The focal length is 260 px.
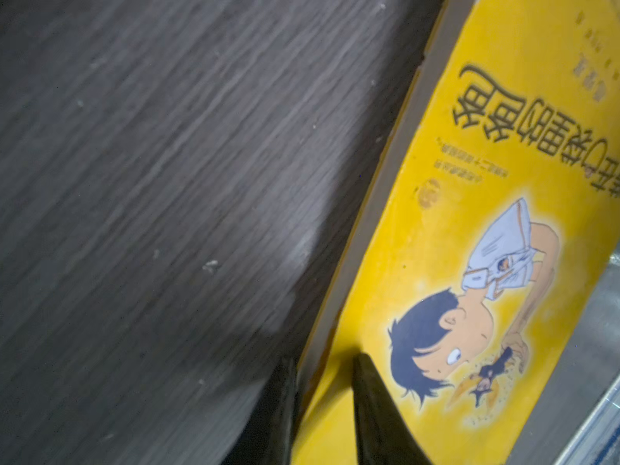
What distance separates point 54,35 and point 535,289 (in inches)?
7.38

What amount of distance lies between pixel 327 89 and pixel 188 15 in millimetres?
40

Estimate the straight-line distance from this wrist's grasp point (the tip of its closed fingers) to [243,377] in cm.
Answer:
2.8

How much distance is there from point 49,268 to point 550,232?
180 millimetres

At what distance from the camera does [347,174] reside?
3.52 inches

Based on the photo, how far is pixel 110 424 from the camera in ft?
0.285

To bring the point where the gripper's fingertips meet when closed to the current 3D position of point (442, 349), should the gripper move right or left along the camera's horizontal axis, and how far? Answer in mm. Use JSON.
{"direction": "right", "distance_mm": 51}

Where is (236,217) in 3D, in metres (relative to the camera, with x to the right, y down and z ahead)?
(-0.022, -0.004, 0.082)

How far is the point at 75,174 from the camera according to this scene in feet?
0.222

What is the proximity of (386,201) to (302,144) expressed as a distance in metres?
0.032

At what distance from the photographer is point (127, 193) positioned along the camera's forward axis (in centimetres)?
7.2

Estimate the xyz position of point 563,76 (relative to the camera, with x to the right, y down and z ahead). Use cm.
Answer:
(9.4, -5.4, 8.9)

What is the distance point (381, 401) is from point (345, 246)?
0.046 meters

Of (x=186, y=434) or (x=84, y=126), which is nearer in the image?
(x=84, y=126)

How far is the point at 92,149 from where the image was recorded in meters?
0.067

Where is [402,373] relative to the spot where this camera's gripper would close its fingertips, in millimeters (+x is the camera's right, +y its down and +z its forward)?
(32, 5, 7)

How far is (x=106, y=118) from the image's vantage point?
0.066 meters

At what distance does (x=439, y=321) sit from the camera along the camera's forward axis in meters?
0.103

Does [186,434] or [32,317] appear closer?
[32,317]

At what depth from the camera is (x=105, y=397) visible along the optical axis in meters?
0.084

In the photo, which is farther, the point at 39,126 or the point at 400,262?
the point at 400,262

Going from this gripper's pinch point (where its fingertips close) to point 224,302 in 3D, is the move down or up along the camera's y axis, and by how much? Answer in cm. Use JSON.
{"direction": "up", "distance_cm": 2.6}

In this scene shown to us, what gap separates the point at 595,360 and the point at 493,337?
0.503ft

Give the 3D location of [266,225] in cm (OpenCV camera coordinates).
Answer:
(-1.4, -0.2, 8.5)

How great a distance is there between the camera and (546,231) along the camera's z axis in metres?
0.110
